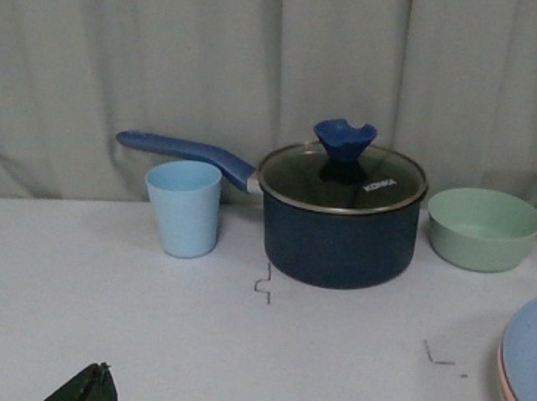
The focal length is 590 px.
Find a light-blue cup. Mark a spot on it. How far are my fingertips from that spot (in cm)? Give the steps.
Where the fingertips would meet: at (339, 369), depth ≈ 10.2 cm
Light-blue cup: at (181, 187), depth ≈ 63.1 cm
Ahead = object depth - fingertip depth = 63.1 - 10.2 = 52.9 cm
Right of the fingertips ≈ -12.3 cm
Down from the fingertips ≈ -8.5 cm
Total distance = sqrt(ahead^2 + right^2 + down^2) = sqrt(52.9^2 + (-12.3)^2 + (-8.5)^2) = 55.0 cm
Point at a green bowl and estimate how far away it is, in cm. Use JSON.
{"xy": [502, 224], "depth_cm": 65.8}
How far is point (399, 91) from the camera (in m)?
0.62
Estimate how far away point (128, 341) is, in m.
0.51
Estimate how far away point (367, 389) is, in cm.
45.9
